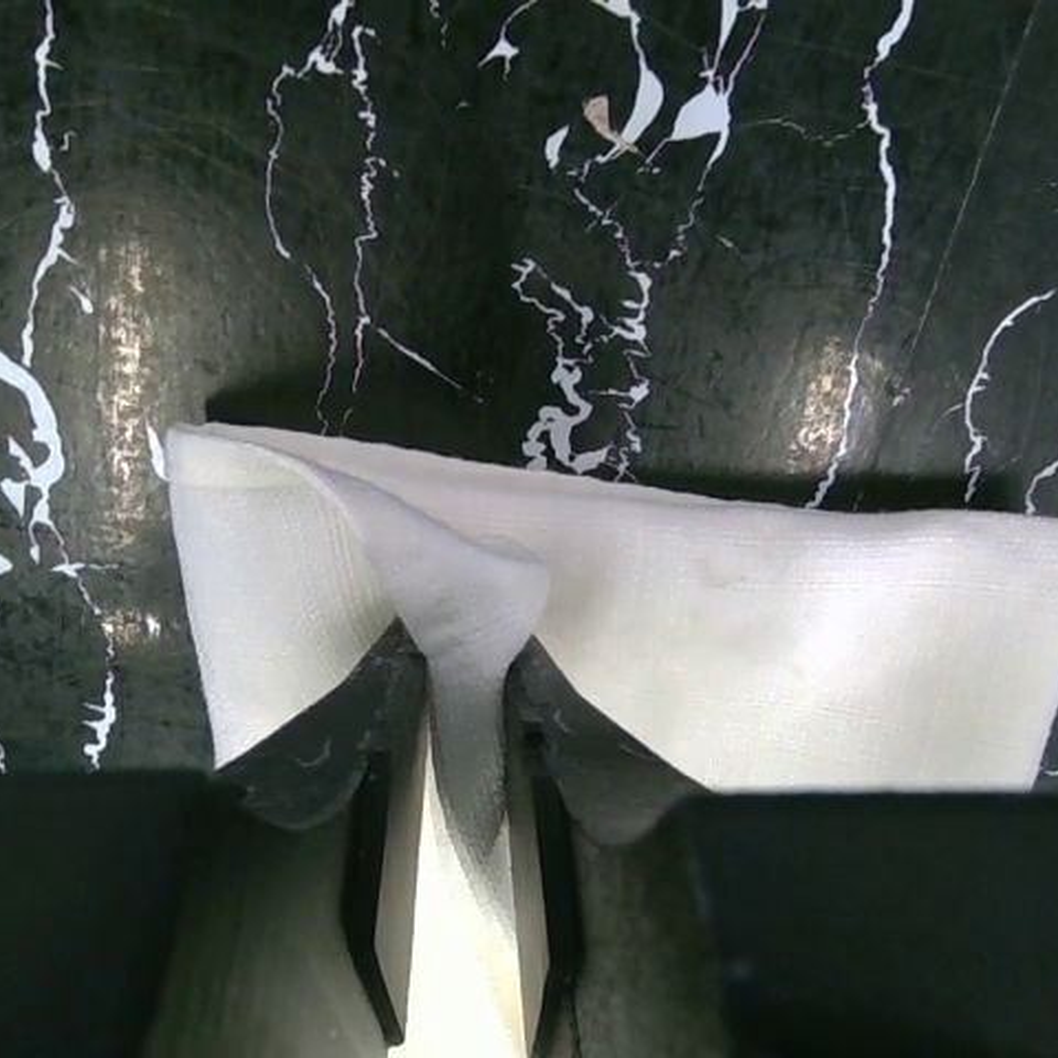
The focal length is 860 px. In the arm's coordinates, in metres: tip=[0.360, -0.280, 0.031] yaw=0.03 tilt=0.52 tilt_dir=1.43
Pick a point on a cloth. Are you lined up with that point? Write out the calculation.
Cloth: at (781, 649)
Going straight down, the gripper lands at: (468, 648)
Error right in the image ≈ 0.062 m
Error up in the image ≈ -0.008 m
Image right, in the arm's axes = (cos(yaw), sin(yaw)) = (cos(0.03), sin(0.03)) = (1.000, 0.030)
Image up, in the arm's axes = (-sin(yaw), cos(yaw)) = (-0.030, 1.000)
Move = error right × image right + error up × image up = 0.062 × (1.000, 0.030) + (-0.008) × (-0.030, 1.000) = (0.062, -0.006) m
Target = tip + move = (0.360, -0.280) + (0.062, -0.006) = (0.422, -0.286) m
Length of the move = √(0.062² + (-0.006)²) = 0.062 m
Lined up (within 0.02 m)? 0.062 ≥ 0.02, so no
